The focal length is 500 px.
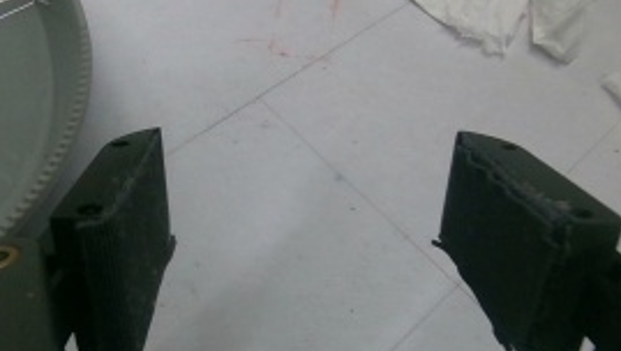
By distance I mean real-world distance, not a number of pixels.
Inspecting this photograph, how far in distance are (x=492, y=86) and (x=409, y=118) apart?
0.039 metres

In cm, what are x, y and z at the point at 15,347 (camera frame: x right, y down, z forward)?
(-3.6, 2.1, 5.7)

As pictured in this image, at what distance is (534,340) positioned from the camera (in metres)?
0.083

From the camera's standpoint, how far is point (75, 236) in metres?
0.073

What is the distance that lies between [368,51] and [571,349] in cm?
14.2

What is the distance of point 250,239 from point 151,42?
0.090 meters

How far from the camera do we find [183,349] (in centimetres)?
13.3

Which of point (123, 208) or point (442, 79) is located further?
point (442, 79)

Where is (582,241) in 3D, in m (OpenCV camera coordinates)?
(0.040, 0.010, 0.076)

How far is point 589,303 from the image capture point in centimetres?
7.9

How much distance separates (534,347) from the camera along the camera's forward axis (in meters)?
0.083

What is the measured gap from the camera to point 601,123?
19.5 centimetres

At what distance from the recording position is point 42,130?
163mm

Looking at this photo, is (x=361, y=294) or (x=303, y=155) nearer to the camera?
(x=361, y=294)

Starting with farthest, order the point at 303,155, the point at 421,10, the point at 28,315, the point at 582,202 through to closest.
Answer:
1. the point at 421,10
2. the point at 303,155
3. the point at 582,202
4. the point at 28,315

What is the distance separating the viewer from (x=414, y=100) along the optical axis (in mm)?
191

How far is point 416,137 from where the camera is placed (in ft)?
0.596

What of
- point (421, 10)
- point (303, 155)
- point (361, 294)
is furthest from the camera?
point (421, 10)

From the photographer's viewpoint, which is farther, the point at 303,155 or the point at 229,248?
the point at 303,155

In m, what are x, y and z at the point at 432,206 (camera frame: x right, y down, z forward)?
(0.040, 0.011, 0.167)

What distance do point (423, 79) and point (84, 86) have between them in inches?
4.79

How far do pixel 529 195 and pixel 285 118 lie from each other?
4.20 inches

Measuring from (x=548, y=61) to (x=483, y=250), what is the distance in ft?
0.462
